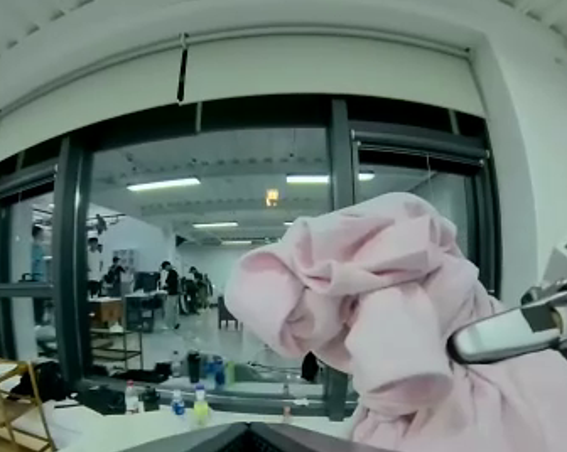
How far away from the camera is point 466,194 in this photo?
149.0 centimetres

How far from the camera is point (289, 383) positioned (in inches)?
56.06

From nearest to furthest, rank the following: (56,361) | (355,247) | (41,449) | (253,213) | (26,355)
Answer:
(355,247)
(41,449)
(56,361)
(26,355)
(253,213)

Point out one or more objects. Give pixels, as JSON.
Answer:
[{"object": "cloth", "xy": [385, 316]}]

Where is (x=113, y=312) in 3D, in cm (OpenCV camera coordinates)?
(-307.1, 141.7, 382.0)

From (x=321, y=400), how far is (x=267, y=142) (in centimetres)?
301.1

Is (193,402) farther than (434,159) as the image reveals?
No

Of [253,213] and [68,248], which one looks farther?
[253,213]

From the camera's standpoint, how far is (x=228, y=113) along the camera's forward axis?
1.665 metres

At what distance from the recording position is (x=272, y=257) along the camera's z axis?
0.605 feet

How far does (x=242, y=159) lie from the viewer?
12.413 feet

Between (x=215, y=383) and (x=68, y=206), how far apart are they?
149.5 centimetres

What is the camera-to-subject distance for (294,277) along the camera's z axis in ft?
0.578

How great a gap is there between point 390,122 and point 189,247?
4.705 meters

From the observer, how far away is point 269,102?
167.7 centimetres

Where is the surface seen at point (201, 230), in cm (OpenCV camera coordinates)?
(-173.9, 4.4, 537.1)

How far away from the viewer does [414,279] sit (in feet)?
0.508

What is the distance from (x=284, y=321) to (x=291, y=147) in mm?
3519
